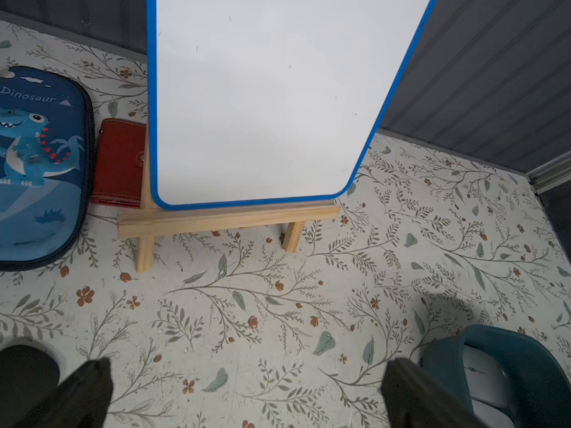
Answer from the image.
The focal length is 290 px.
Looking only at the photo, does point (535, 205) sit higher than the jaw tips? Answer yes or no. Yes.
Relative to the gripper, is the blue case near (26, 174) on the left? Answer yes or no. yes
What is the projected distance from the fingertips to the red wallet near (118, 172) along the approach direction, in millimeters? 250 millimeters from the fingertips.
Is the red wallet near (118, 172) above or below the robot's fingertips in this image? In the image, the red wallet near (118, 172) is above the robot's fingertips.
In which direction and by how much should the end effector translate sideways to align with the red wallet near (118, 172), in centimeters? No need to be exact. Just about 14 centimeters to the left.
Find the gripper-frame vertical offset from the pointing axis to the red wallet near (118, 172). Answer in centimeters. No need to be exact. The gripper should go 3 centimeters down.
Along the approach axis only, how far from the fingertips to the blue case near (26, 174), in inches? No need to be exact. That'd be 8 inches.
